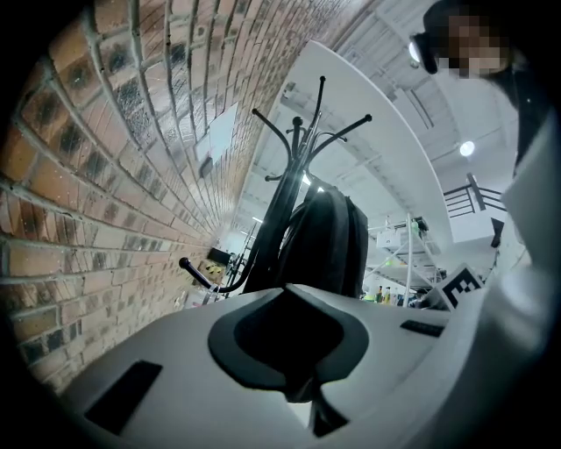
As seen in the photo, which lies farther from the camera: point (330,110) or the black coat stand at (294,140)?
Point (330,110).
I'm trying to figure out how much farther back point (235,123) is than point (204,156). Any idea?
~3.5 in.
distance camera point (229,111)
~18.0 in.
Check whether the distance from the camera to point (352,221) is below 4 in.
No.
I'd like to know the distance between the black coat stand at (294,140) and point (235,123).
~22.6 in.
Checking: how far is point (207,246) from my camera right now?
~68.5 in.
